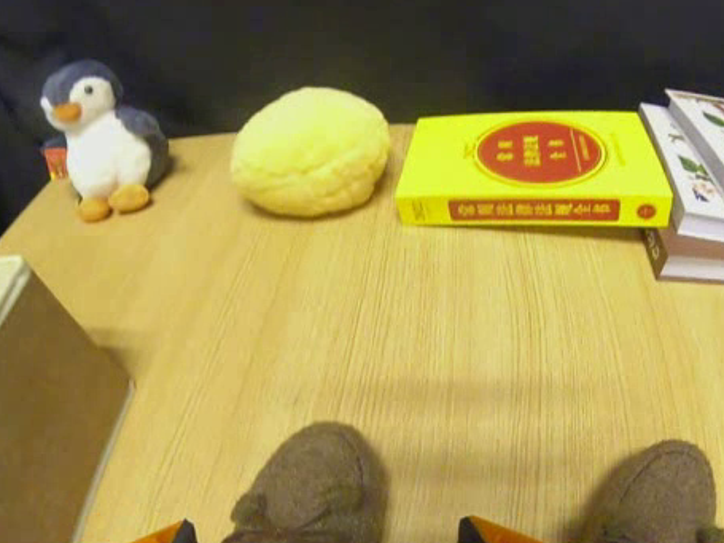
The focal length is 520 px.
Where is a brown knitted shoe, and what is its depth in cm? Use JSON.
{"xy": [309, 508], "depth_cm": 28.0}
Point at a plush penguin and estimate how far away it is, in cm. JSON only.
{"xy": [118, 153], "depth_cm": 60.4}
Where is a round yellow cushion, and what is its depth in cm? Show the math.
Pixel: (309, 153)
Edge pixels: (233, 152), (389, 152)
Size in pixels = 389 - 233 = 156 px
Real size ≈ 16.3 cm
Distance = focal length · real size / size in pixels = 520 · 16.3 / 156 = 54.3 cm
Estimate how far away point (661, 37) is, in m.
0.497
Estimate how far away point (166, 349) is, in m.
0.473
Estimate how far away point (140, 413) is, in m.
0.426
